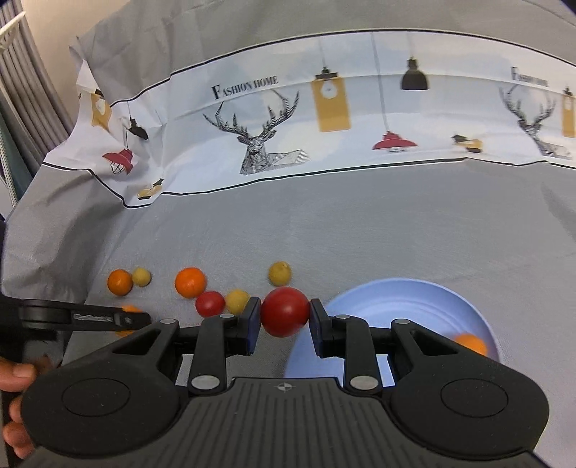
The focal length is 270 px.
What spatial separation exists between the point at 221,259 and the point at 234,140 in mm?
292

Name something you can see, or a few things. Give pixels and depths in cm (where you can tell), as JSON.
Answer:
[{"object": "larger red tomato", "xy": [284, 311], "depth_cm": 12.7}, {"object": "light blue plate", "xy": [396, 299], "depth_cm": 25.4}, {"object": "small orange fruit", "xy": [472, 344]}]

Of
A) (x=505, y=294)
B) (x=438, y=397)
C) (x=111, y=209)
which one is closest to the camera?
(x=438, y=397)

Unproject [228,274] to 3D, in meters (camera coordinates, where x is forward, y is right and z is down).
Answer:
(0.338, -0.073, 0.042)

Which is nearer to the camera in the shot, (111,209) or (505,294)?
(505,294)

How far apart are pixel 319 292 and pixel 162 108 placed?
1.617ft

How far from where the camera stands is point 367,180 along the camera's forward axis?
0.387m

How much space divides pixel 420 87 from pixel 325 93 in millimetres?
190

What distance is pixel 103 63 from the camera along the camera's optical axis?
0.420 meters

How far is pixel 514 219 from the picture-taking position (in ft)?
0.910

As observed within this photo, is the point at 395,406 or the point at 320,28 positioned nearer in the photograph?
the point at 395,406

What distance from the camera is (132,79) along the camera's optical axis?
0.444 m

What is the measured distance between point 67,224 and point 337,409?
45.6 centimetres

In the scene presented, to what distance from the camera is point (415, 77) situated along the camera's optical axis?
1.311 ft

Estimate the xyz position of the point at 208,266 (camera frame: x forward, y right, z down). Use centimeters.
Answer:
(35.2, -10.4, 3.3)

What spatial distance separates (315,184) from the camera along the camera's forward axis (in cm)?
40.7

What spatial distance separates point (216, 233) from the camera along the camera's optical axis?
15.23 inches

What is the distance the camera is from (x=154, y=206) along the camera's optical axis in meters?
0.449
